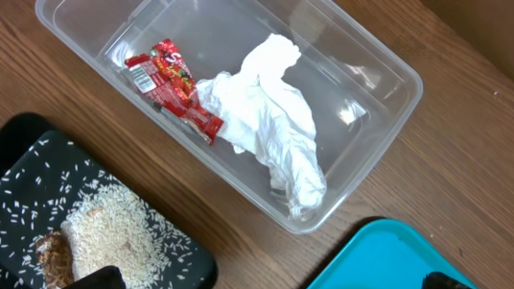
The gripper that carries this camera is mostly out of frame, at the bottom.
[request] Compute the x-y correction (gripper frame, no approach) needed to point the gripper at the red wrapper located at <163, 81>. Use centimetres. Reply in plain English.
[reply] Centering the claw on the red wrapper located at <163, 81> means moving it 12.4 cm to the left and 1.3 cm up.
[request] left or right for the teal tray located at <374, 275>
Reply in plain English.
[reply] Horizontally, the teal tray located at <374, 275> is offset from the gripper to the right.
[request] The brown food scrap located at <53, 246>, left or right of the fingertips, and how much? Use centimetres. Reply in plain English.
[reply] The left/right displacement of the brown food scrap located at <53, 246> relative to the tool tip is 23.4 cm to the left.
[request] Tell me how much farther the gripper must advance to line up with the teal tray located at <374, 275>. Use centimetres. Reply in plain English.
[reply] In the gripper's forward direction, the gap from the tips to the teal tray located at <374, 275> measures 21.0 cm.
[request] how far ahead of the gripper tips is the red wrapper located at <163, 81> along its axis
Use centimetres. Reply in plain English.
[reply] The red wrapper located at <163, 81> lies ahead of the gripper tips, along the gripper axis, by 28.7 cm.
